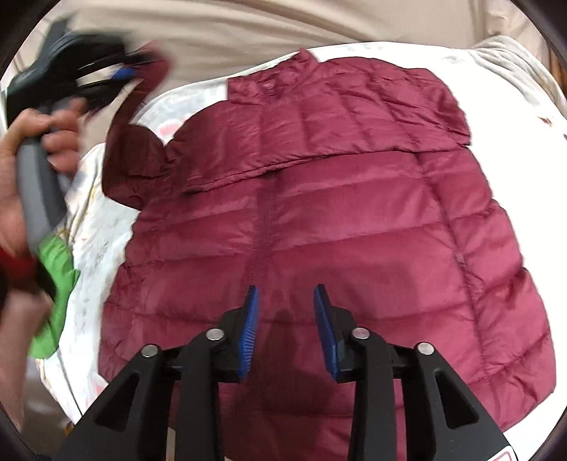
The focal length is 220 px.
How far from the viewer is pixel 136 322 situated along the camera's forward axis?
218 mm

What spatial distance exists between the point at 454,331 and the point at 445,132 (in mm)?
248

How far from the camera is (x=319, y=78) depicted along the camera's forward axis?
0.961ft

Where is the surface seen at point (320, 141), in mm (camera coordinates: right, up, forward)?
(42, 118, 246)

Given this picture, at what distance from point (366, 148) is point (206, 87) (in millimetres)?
478

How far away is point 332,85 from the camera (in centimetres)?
28.4

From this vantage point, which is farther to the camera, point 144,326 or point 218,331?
point 144,326

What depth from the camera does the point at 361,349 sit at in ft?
0.223

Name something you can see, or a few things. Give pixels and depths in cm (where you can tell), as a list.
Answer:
- white printed sheet (106, 227): 37.9 cm
- maroon quilted jacket (354, 231): 19.3 cm
- beige cloth backdrop (247, 32)
- green cloth (63, 295)

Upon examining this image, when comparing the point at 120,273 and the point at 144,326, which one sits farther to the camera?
the point at 120,273

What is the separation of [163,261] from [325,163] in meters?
0.240

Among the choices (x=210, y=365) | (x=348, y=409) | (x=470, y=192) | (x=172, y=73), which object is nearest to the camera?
(x=210, y=365)

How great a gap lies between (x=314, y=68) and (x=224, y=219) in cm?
30.2

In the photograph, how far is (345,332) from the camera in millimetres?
80

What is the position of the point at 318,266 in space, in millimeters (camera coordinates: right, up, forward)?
(28, -25, 187)

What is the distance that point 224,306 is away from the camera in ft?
0.632

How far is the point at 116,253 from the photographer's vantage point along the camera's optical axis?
1.039ft

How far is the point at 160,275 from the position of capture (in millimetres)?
244
